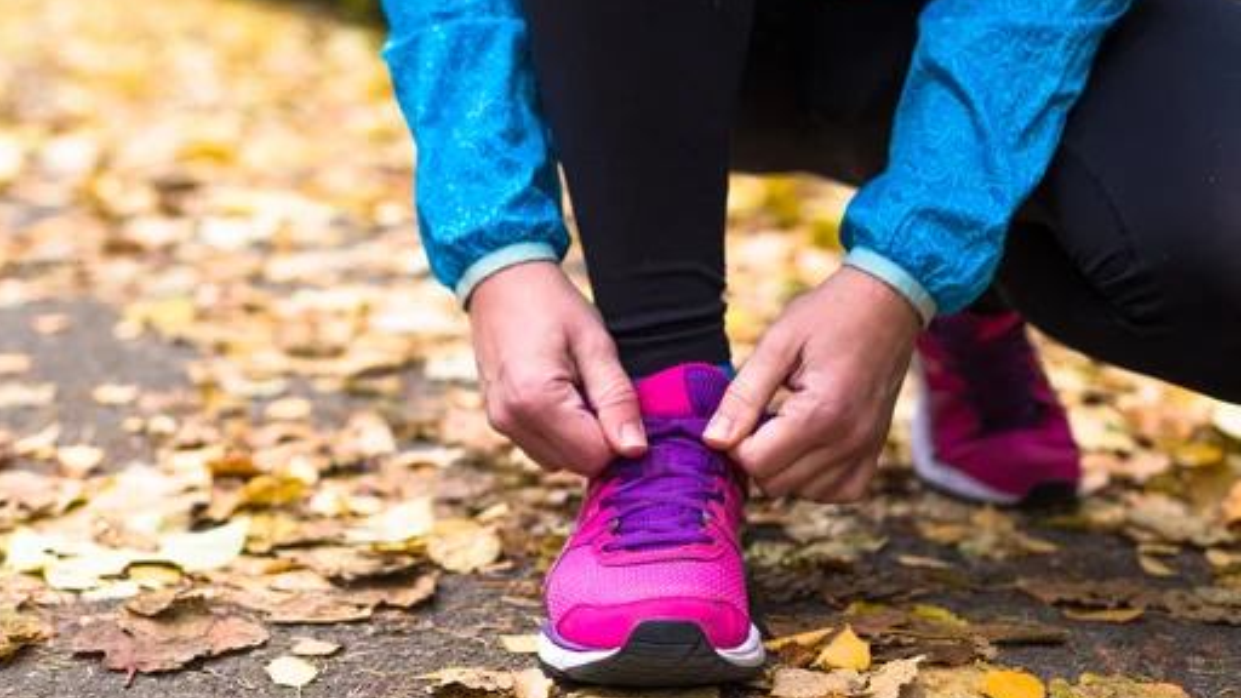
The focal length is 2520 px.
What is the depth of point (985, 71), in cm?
113.9
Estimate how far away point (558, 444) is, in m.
1.134
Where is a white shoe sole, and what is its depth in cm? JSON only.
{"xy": [658, 658], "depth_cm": 109.5}
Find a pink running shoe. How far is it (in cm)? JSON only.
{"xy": [658, 556], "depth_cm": 111.9}
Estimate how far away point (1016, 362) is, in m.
1.437
